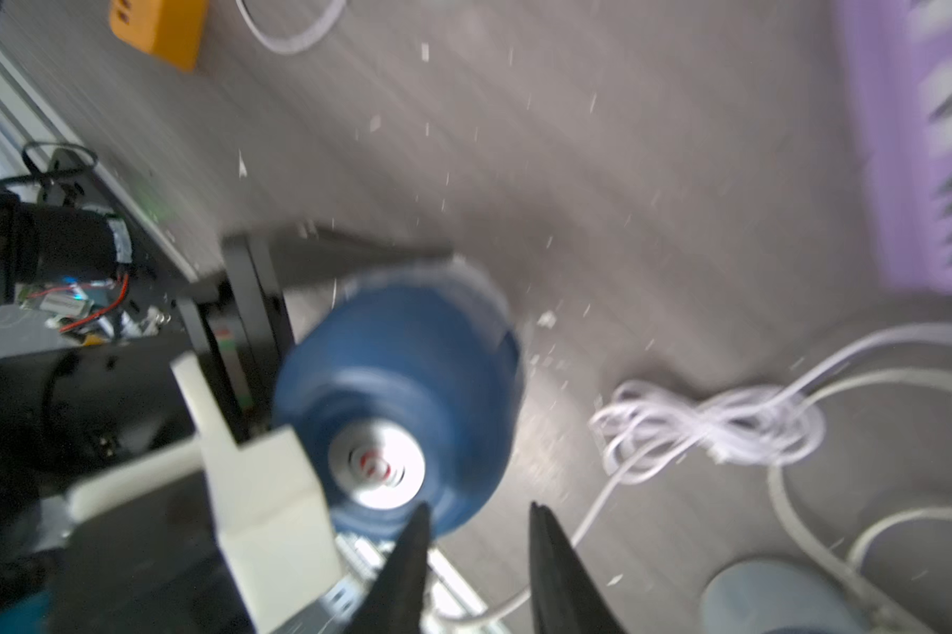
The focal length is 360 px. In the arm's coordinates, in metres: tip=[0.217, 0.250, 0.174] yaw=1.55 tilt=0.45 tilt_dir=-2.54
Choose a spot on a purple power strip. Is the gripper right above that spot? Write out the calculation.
Purple power strip: at (902, 54)
Where the gripper would land: (507, 480)
Error right in the picture ≈ 0.155 m
Error up in the picture ≈ 0.156 m
Picture right, in the arm's axes = (cos(yaw), sin(yaw)) = (cos(1.55), sin(1.55)) = (0.021, 1.000)
Picture up, in the arm's axes = (-sin(yaw), cos(yaw)) = (-1.000, 0.021)
Move = error right · picture right + error up · picture up = 0.155 · (0.021, 1.000) + 0.156 · (-1.000, 0.021) = (-0.153, 0.158) m
Goal = tip + move = (0.217, 0.250) + (-0.153, 0.158) = (0.064, 0.408) m
Distance to move = √((-0.153)² + 0.158²) = 0.220 m
Lined up (within 0.02 m)? 0.220 ≥ 0.02, so no
